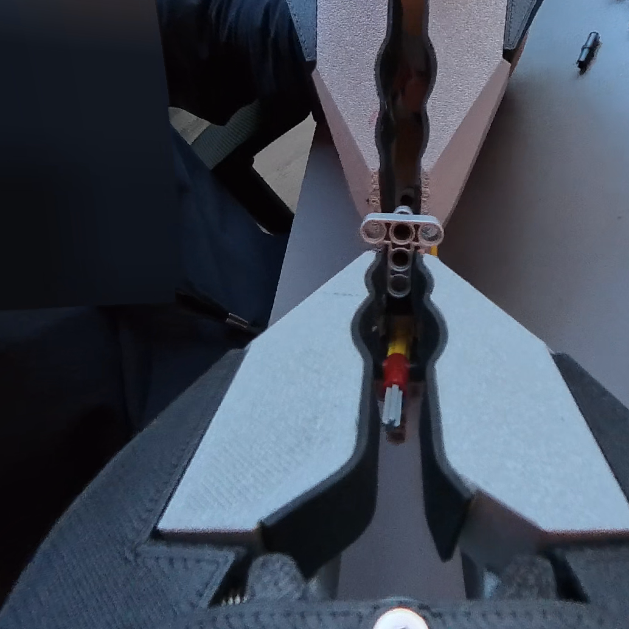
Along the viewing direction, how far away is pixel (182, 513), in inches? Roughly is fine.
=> I'd say 3 inches.
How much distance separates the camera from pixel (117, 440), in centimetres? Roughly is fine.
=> Around 34 centimetres.
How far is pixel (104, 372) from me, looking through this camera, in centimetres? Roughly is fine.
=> About 33 centimetres from the camera.
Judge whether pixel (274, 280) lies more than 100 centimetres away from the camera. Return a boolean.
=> false
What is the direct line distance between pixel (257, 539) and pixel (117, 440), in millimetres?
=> Just about 297 millimetres.
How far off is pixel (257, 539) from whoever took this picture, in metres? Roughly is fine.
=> It's about 0.07 metres away.
